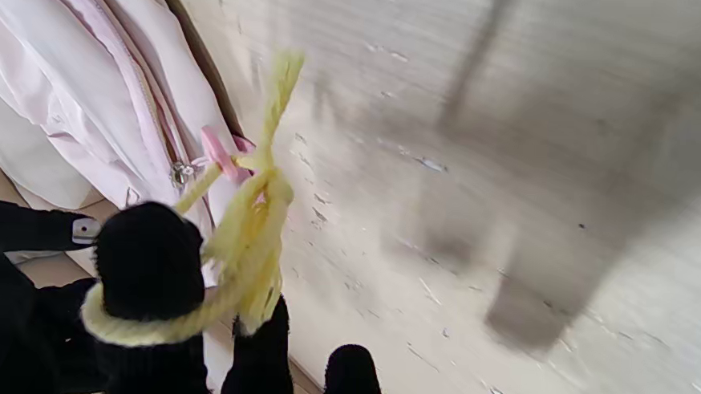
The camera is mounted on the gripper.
What's the camera depth reading for the point at (449, 216) in cm? Answer: 15.6 cm
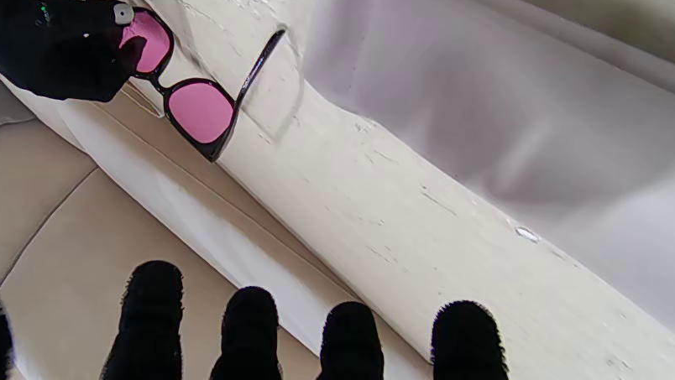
What's the camera depth reading for the point at (84, 361) in cm? Answer: 41.3 cm
